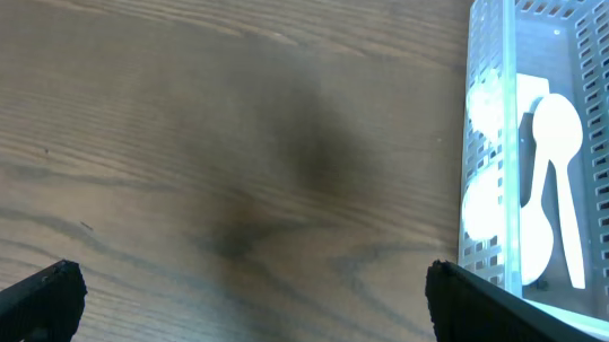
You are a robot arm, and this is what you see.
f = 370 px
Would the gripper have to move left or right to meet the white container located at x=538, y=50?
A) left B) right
B)
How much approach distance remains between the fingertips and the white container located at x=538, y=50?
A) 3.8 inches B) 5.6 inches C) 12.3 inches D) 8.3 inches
C)
